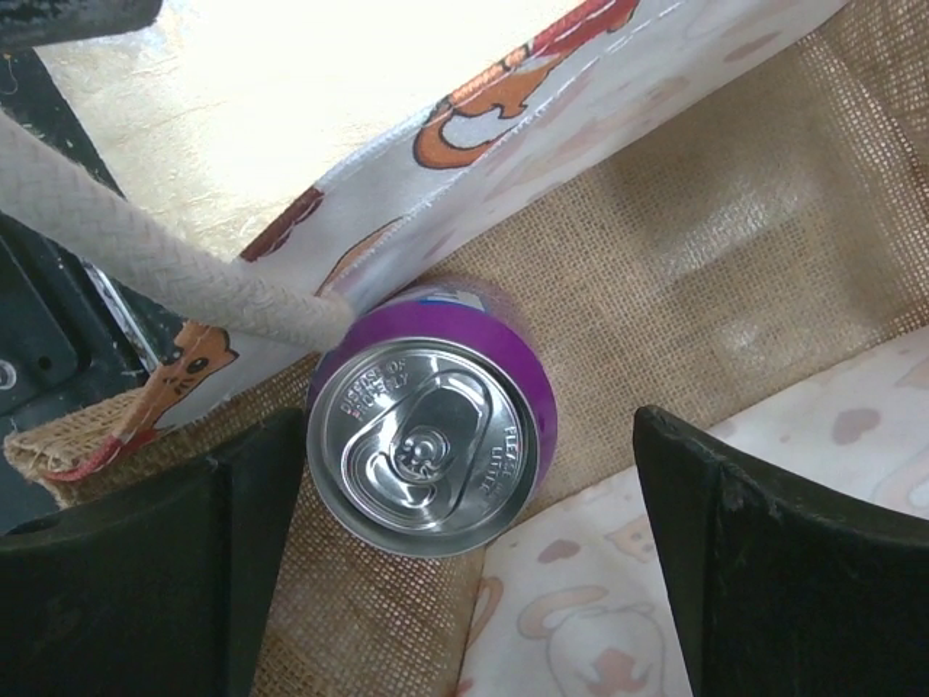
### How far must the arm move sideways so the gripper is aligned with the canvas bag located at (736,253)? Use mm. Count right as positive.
106

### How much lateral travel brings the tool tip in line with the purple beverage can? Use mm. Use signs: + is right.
-8

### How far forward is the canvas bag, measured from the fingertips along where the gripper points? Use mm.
92

